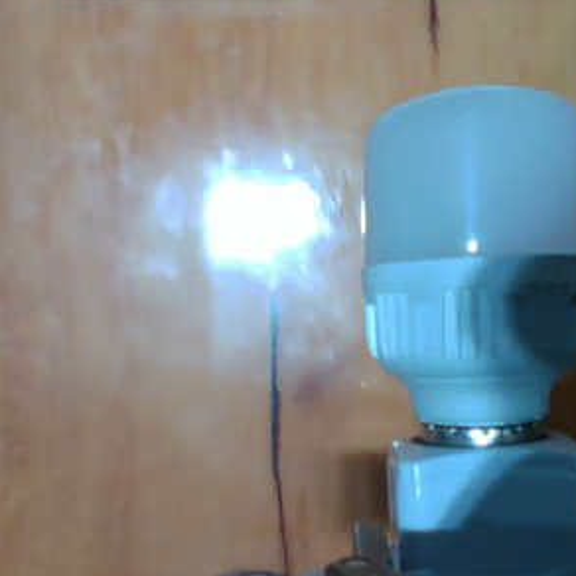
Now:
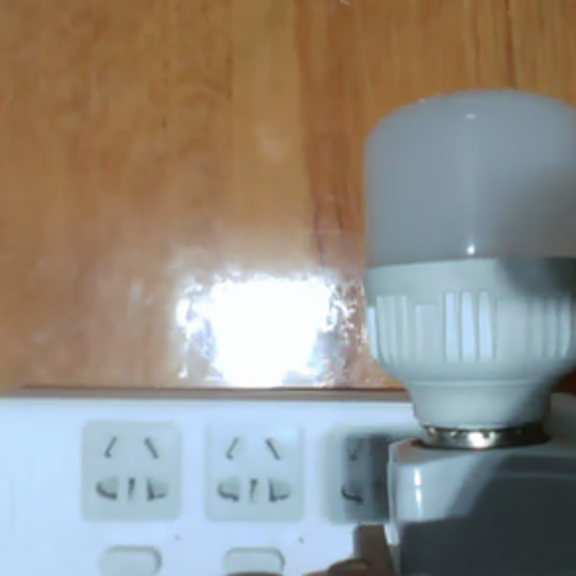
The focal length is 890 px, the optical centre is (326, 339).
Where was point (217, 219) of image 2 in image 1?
out of view
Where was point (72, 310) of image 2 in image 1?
out of view
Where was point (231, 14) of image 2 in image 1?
out of view
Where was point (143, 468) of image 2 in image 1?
out of view
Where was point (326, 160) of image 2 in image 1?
out of view
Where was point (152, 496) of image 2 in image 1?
out of view
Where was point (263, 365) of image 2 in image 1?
out of view
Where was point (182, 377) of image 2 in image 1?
out of view
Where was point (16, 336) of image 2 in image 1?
out of view
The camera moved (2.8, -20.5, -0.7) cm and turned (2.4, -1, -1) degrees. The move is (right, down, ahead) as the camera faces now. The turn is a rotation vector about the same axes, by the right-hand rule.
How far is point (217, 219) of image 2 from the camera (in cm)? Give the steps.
Match in image 1: out of view, so can't triangulate
Estimated depth ≈ 33.0 cm
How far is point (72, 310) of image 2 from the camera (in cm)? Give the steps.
Match in image 1: out of view, so can't triangulate
Estimated depth ≈ 33.4 cm
